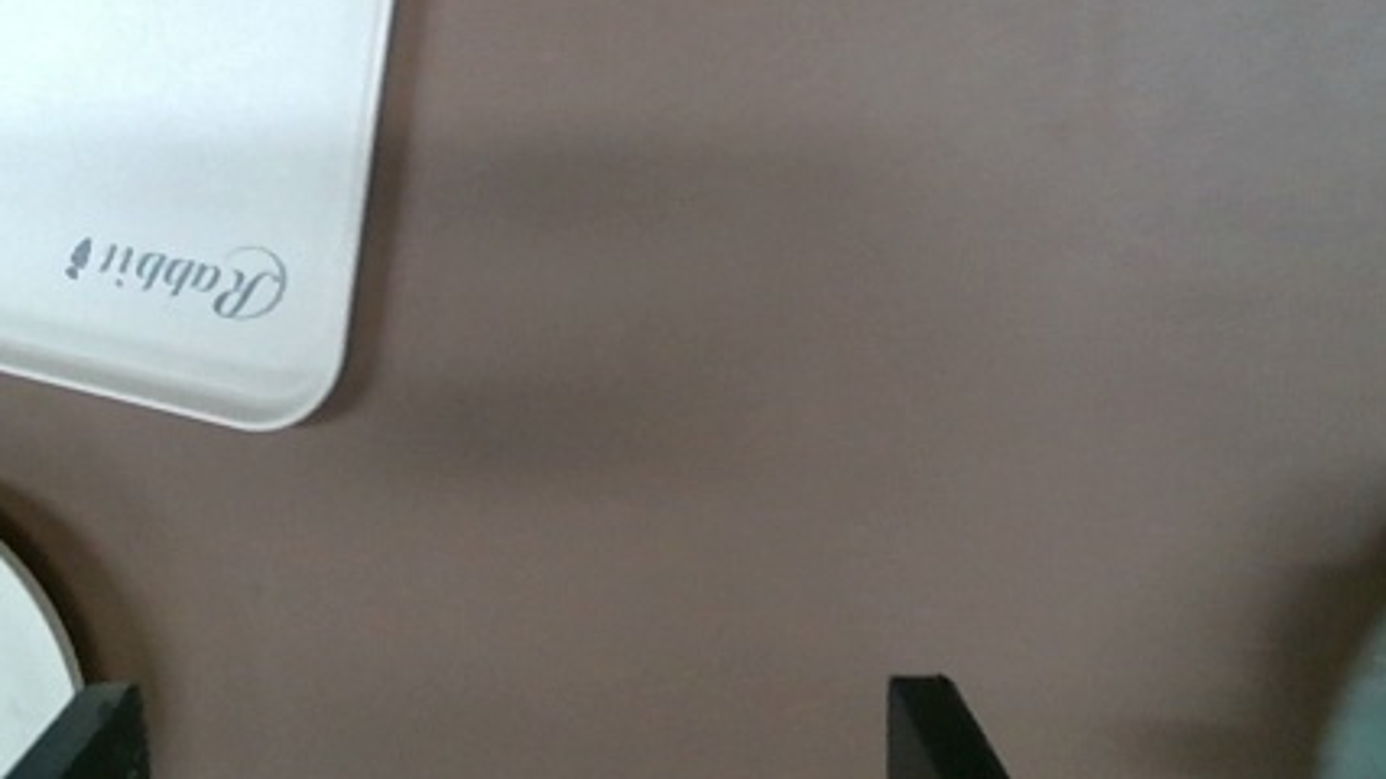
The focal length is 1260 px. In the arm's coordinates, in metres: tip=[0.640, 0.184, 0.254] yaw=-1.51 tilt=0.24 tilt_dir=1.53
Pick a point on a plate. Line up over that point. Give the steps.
Plate: pixel (14, 37)
Spot straight below the gripper: (747, 357)
Error right in the image ≈ -0.265 m
Error up in the image ≈ 0.111 m
Image right, in the arm's axes = (cos(yaw), sin(yaw)) = (cos(-1.51), sin(-1.51)) = (0.061, -0.998)
Image up, in the arm's axes = (-sin(yaw), cos(yaw)) = (0.998, 0.061)
Move = error right × image right + error up × image up = -0.265 × (0.061, -0.998) + 0.111 × (0.998, 0.061) = (0.095, 0.271) m
New position = tip + move = (0.640, 0.184) + (0.095, 0.271) = (0.735, 0.455) m
Length of the move = √(0.095² + 0.271²) = 0.287 m
Lined up to begin with (within 0.02 m)? 0.287 ≥ 0.02, so no
